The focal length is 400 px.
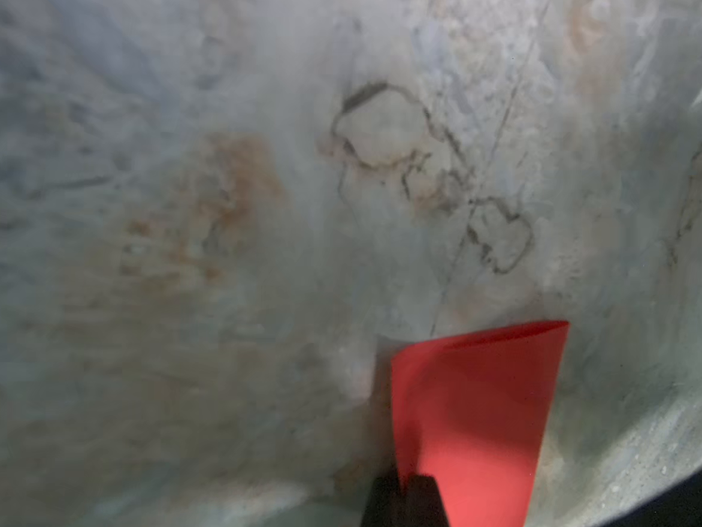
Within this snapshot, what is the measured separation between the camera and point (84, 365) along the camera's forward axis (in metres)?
0.062

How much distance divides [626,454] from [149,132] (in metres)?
0.195

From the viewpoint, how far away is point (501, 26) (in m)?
0.075

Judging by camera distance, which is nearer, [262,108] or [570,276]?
[262,108]

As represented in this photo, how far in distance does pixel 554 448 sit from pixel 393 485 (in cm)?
7.0

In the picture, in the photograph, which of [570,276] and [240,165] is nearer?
[240,165]

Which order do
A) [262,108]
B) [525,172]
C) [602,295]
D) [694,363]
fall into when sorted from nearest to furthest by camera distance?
1. [262,108]
2. [525,172]
3. [602,295]
4. [694,363]

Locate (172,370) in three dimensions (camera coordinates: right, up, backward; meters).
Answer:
(-0.027, -0.016, -0.067)

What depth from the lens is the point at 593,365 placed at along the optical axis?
0.124m

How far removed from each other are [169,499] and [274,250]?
44 millimetres

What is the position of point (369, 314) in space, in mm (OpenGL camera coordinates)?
(4, -10, -81)

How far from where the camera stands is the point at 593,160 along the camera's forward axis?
97 mm

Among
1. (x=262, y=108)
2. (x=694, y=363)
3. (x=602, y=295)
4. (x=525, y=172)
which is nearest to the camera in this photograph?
(x=262, y=108)

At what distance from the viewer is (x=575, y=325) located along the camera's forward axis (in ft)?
0.371

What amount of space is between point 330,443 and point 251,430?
0.018 metres

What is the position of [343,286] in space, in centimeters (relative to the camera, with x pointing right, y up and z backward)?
(-0.1, -0.4, -7.6)

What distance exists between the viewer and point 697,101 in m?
0.109

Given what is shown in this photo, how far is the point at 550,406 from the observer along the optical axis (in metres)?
0.119

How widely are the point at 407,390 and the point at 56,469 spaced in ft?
0.200

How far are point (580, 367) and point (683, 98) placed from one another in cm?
8.1

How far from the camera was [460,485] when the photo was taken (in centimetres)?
11.1

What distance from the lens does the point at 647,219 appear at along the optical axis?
0.376 ft
